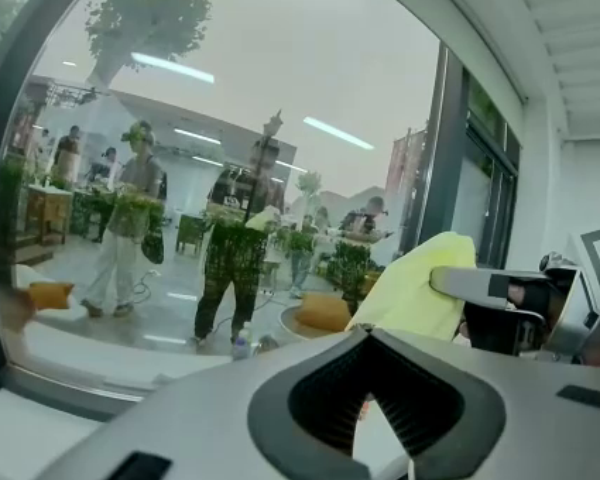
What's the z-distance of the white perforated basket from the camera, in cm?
not in frame
Give a pixel on the cloth, and its distance along the optical axis in cm.
x=415, y=291, 16.3 cm
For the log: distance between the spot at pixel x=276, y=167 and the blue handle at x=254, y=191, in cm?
not in the image
